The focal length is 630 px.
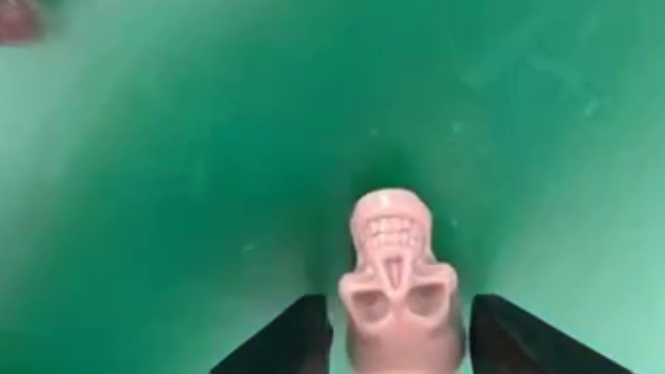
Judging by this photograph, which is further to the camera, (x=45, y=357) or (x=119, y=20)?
(x=45, y=357)

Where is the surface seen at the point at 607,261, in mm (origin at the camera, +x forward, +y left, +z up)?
(110, -49, -13)

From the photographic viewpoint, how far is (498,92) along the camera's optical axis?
0.097m

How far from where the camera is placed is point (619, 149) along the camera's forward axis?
100 millimetres

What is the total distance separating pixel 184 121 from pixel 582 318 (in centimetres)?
8.0

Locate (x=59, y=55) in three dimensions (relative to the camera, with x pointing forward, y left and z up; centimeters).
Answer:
(9.5, 4.1, 1.9)

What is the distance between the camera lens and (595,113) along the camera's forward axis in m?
0.098

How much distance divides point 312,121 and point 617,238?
0.056m

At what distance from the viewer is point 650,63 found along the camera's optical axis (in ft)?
0.308

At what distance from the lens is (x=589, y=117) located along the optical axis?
0.098 meters

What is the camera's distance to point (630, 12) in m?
0.091

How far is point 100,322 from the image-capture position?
0.118 metres

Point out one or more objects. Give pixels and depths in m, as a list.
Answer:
- cream-white skull trinket (398,293): 0.099 m

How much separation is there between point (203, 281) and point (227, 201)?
17 mm

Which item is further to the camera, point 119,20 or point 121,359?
point 121,359

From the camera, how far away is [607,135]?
99 millimetres

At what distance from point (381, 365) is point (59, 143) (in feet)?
0.208
